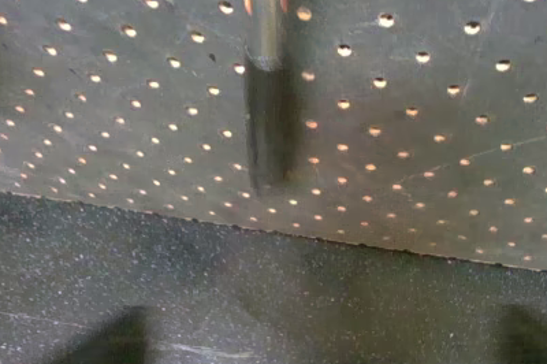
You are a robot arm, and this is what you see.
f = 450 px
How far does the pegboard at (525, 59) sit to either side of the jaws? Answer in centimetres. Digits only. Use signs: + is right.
+6.5
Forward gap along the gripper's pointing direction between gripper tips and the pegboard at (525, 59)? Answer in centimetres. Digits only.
7.7
